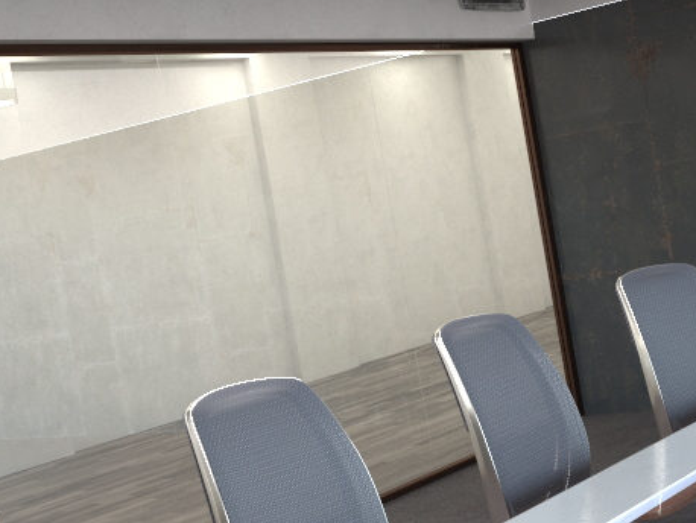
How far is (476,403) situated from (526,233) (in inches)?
194

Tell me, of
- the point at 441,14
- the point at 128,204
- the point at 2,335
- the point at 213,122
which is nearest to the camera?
the point at 2,335

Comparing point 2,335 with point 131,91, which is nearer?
point 2,335

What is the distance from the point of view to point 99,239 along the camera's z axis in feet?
19.2

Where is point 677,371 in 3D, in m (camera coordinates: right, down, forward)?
(1.08, 0.36, 4.42)

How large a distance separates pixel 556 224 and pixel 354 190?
1.95 m

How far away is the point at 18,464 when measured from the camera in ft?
17.8

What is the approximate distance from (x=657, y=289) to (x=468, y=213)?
3.51m

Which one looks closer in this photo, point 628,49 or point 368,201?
point 368,201

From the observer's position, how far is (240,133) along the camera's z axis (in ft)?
21.6

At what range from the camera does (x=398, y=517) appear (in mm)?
6721

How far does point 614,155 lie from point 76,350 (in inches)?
156

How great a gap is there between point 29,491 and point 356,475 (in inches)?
104

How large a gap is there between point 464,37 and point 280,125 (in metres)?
1.66

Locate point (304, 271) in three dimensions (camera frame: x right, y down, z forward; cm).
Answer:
(-22, 5, 684)

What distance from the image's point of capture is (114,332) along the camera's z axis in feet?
19.3

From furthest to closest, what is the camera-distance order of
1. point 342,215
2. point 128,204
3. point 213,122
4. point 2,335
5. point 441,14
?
point 441,14, point 342,215, point 213,122, point 128,204, point 2,335

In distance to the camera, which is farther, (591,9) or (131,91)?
(591,9)

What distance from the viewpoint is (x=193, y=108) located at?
6363 mm

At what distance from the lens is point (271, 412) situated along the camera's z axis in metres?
3.11

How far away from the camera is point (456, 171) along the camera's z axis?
7.95 meters

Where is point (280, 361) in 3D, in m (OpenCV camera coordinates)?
(-0.33, 0.49, 6.63)

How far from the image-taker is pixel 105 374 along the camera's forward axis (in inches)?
229
